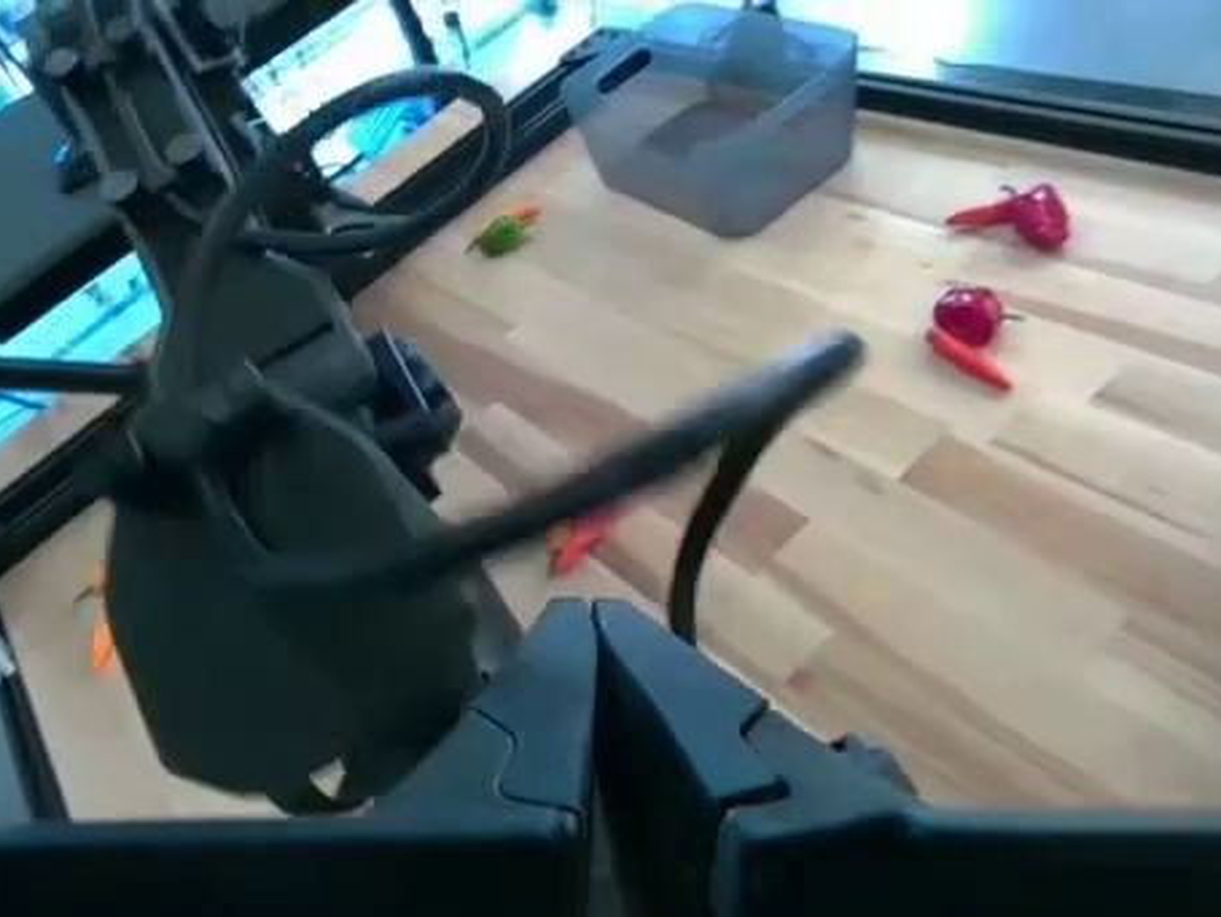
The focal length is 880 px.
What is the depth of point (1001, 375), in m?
0.458
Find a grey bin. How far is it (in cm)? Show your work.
Pixel: (714, 106)
Edge pixels: (567, 101), (852, 138)
Apparent size = √((852 − 567)² + (138 − 101)²) = 287 px
Real size ≈ 22.0 cm
Depth = focal length × real size / apparent size = 880 × 22.0 / 287 = 67.5 cm
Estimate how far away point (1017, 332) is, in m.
0.479
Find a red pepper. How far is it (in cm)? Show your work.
Pixel: (966, 310)
Edge pixels: (942, 298), (1000, 327)
Apparent size = √((1000 − 942)² + (327 − 298)²) = 65 px
Real size ≈ 3.4 cm
Depth = focal length × real size / apparent size = 880 × 3.4 / 65 = 46.0 cm
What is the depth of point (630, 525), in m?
0.490
